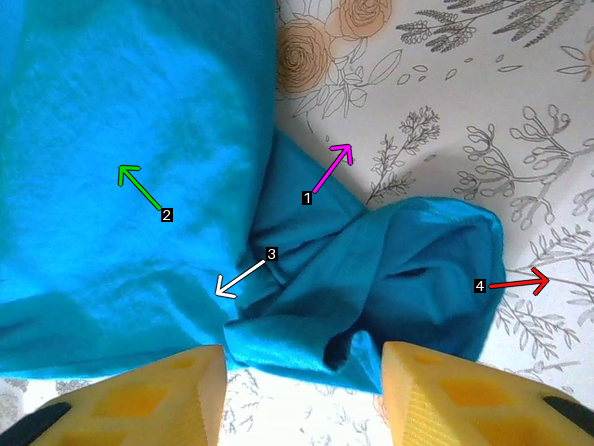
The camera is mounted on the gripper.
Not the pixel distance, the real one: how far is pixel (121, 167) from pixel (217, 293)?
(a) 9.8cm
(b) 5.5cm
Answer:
a
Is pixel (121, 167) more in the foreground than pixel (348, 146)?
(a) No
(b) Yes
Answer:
a
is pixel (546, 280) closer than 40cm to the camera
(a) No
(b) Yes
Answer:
b
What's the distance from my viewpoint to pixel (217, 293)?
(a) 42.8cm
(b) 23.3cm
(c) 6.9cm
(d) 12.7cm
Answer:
b
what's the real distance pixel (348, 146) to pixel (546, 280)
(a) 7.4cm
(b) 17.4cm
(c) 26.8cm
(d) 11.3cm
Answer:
d
